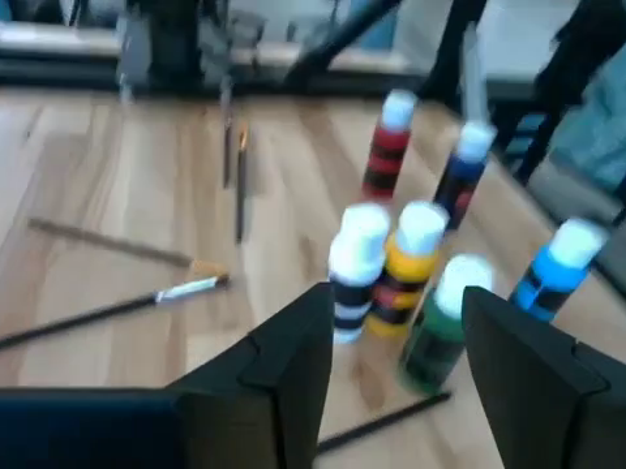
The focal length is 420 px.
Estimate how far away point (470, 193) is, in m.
0.381
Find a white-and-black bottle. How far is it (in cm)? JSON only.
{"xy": [360, 266], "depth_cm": 24.6}
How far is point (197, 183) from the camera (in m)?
0.394
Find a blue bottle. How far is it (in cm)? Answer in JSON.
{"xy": [557, 266], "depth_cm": 27.6}
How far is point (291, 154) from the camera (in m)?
0.460
